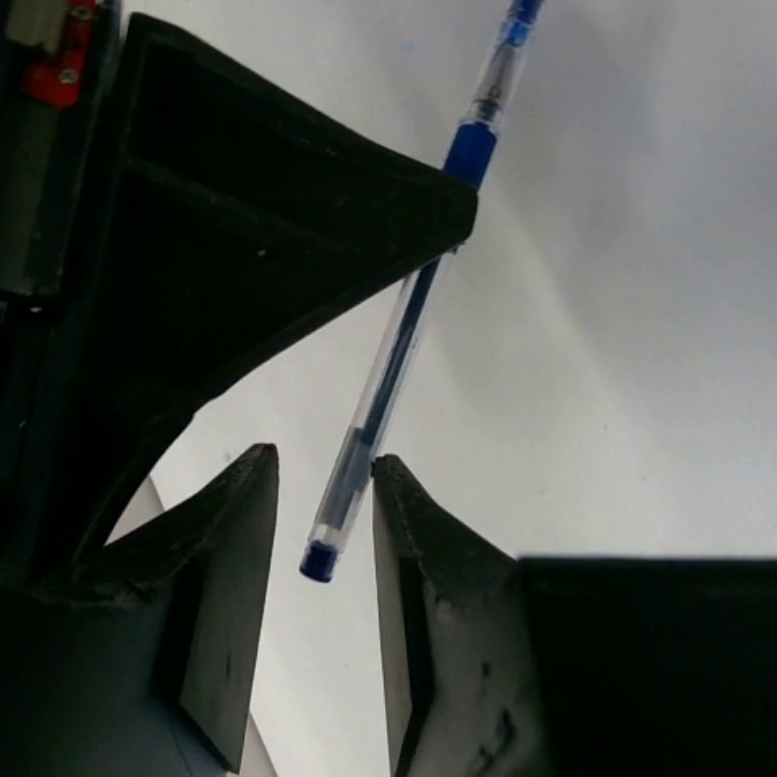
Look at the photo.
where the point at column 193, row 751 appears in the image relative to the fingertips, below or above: Below.
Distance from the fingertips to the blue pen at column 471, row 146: 84 mm.
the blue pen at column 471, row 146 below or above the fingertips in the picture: Above.
